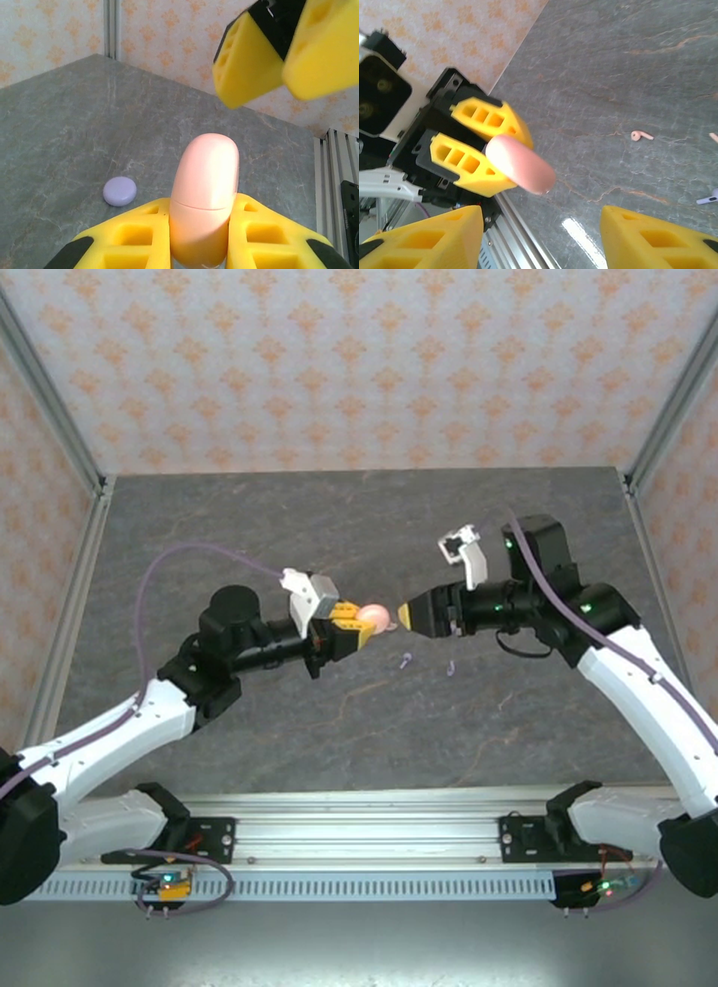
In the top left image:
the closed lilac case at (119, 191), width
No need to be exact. 5 centimetres
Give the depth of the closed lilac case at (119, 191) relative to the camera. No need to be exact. 36 centimetres
